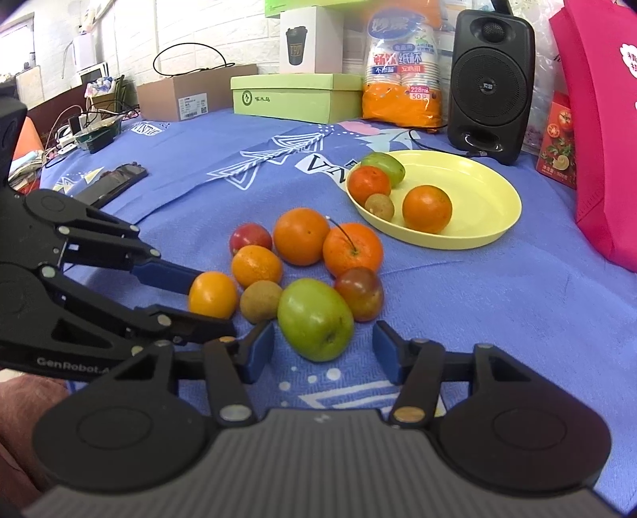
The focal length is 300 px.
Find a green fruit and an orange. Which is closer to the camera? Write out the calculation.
Green fruit: pixel (315, 317), depth ≈ 13.2 cm
Orange: pixel (301, 229), depth ≈ 20.5 cm
Depths: 13.2 < 20.5
Answer: green fruit
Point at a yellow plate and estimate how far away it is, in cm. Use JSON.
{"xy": [487, 205], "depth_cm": 27.3}
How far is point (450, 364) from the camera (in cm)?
8.4
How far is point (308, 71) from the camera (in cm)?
49.2
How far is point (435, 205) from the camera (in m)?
0.218
